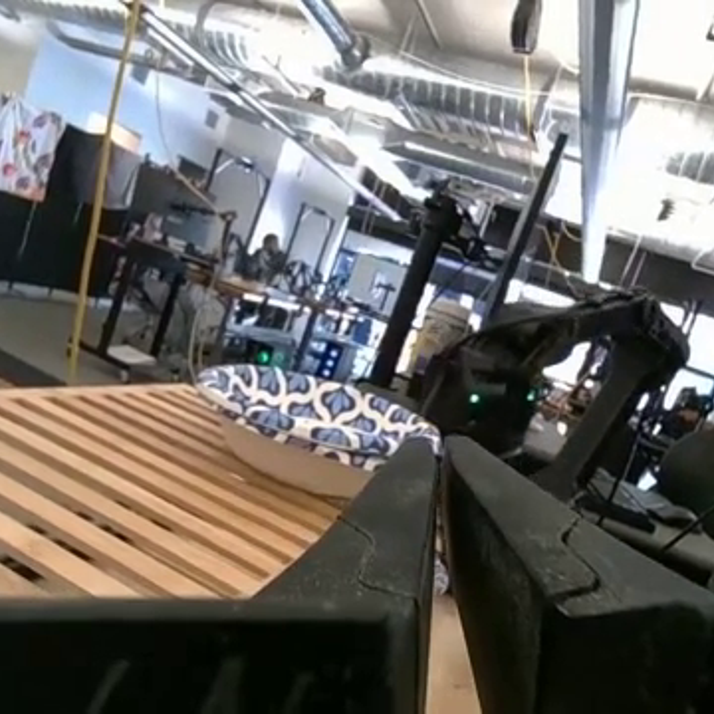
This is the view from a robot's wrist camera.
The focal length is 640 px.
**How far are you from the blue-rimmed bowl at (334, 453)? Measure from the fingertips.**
It's 314 mm.

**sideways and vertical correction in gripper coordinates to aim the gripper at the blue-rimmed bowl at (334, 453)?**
Move 42 mm to the left and 143 mm down.

